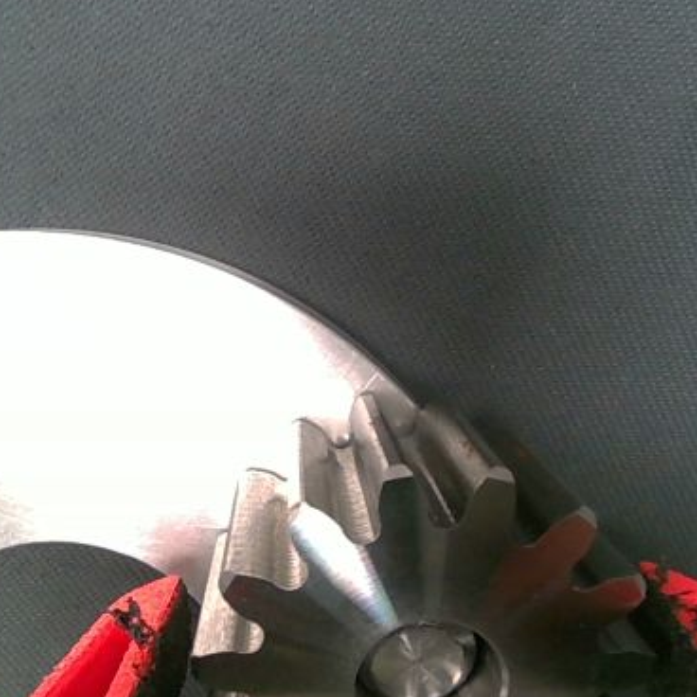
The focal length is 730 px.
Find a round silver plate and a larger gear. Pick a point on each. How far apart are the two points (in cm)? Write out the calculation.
Round silver plate: pixel (27, 387), depth ≈ 9.6 cm
Larger gear: pixel (398, 656), depth ≈ 8.2 cm
Gap in the image plane ≈ 5.7 cm
Depth gap = 9.6 − 8.2 = 1.4 cm
Distance = √(gap in the image plane² + depth gap²) = √(5.7² + 1.4²) = 5.9 cm
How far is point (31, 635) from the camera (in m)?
0.115
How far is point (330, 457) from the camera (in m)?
0.094
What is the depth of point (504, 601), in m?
0.076
